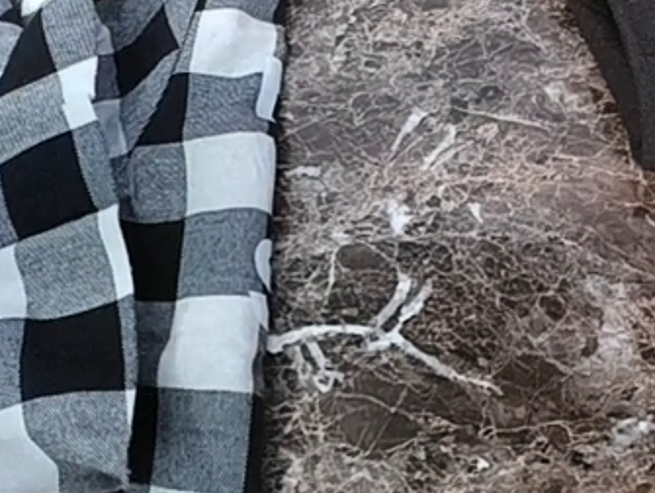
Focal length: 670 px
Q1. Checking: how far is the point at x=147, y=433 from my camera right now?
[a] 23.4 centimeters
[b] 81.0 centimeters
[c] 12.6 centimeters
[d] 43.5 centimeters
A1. [a] 23.4 centimeters

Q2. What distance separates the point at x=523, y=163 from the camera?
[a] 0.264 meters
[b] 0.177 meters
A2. [a] 0.264 meters

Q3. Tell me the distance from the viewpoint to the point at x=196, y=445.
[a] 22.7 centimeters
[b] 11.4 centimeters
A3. [a] 22.7 centimeters

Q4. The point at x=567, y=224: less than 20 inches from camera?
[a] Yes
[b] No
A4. [a] Yes

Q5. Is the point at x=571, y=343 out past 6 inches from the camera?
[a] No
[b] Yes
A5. [b] Yes

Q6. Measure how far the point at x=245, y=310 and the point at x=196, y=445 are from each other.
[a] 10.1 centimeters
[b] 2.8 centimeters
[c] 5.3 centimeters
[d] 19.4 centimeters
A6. [c] 5.3 centimeters

